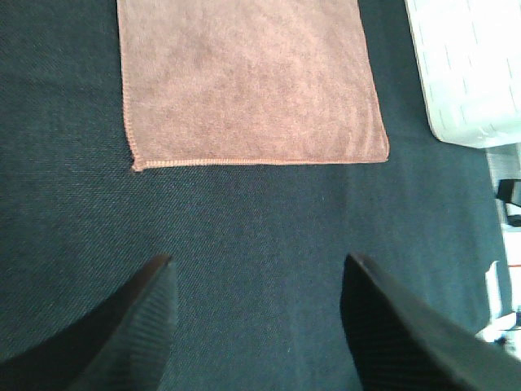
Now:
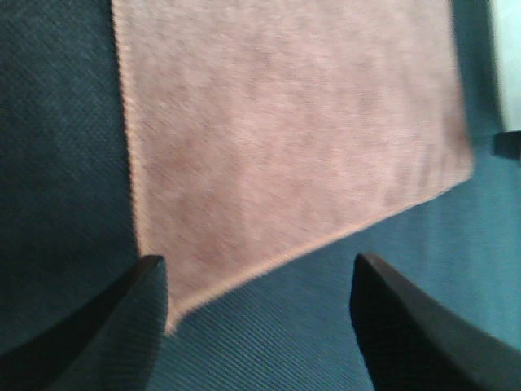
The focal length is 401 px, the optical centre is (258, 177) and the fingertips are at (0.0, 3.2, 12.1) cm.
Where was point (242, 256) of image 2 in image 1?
[188, 150]
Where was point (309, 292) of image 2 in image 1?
[235, 191]
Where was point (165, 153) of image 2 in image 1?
[142, 83]
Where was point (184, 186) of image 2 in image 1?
[152, 102]
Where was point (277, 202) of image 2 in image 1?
[213, 128]
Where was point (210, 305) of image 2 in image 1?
[166, 170]
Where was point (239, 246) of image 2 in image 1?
[186, 144]
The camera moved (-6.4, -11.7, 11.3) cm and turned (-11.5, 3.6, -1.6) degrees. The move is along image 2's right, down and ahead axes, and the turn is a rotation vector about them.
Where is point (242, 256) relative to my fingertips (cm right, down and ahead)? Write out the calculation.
Match in image 1: (188, 150)
Lens distortion: small
Corrected for the turn = (188, 150) rotated by (11.5, -3.6, 1.6) degrees = (161, 64)
Shift in y = 64 - 256 = -192 px
Pixels from centre = 64 - 177 = -113 px
Depth = (focal length × move down - pixels from centre × move ahead) / shift = (401 × (-11.7) - (-113) × 11.3) / (-192) = (-4691.7 - (-1276.9)) / (-192) = -3414.8 / (-192) = 17.8 cm
Right of the camera = (x - centre x) × depth / focal length = (242 - 258) × 17.8 / 401 = -0.7 cm
Down from the camera = (y - centre y) × depth / focal length = (256 - 177) × 17.8 / 401 = 3.5 cm
From the fingertips = (right, down, depth) - fingertips = (-0.7, 3.5, 17.8) - (0.0, 3.2, 12.1) = (-0.7, 0.3, 5.7) cm
Between the fingers? no
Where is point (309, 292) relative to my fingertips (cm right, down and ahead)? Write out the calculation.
Match in image 1: (235, 191)
Lens distortion: small
Corrected for the turn = (235, 191) rotated by (11.5, -3.6, 1.6) degrees = (210, 109)
Shift in y = 109 - 292 = -183 px
Pixels from centre = 109 - 177 = -68 px
Depth = (focal length × move down - pixels from centre × move ahead) / shift = (401 × (-11.7) - (-68) × 11.3) / (-183) = (-4691.7 - (-768.4)) / (-183) = -3923.3 / (-183) = 21.4 cm
Right of the camera = (x - centre x) × depth / focal length = (309 - 258) × 21.4 / 401 = 2.7 cm
Down from the camera = (y - centre y) × depth / focal length = (292 - 177) × 21.4 / 401 = 6.1 cm
From the fingertips = (right, down, depth) - fingertips = (2.7, 6.1, 21.4) - (0.0, 3.2, 12.1) = (2.7, 2.9, 9.3) cm
Between the fingers? no
